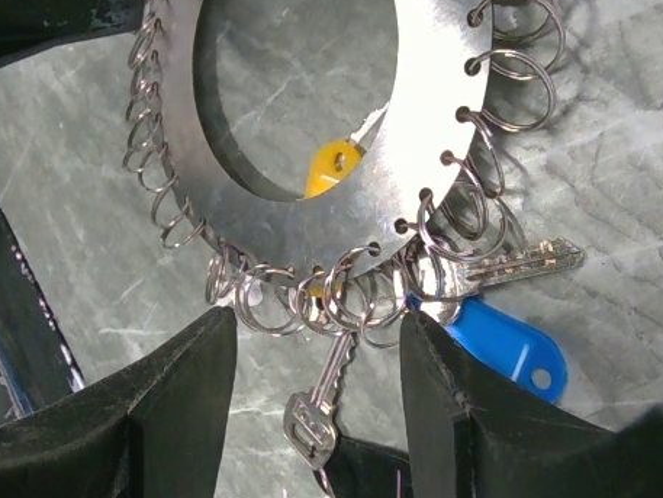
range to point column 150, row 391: 9.3 centimetres.
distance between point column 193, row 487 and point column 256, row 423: 13.2 centimetres.
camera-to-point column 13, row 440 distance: 7.2 centimetres.
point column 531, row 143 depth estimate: 15.5 centimetres.
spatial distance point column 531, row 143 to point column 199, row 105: 12.0 centimetres.
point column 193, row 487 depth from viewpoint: 10.6 centimetres.
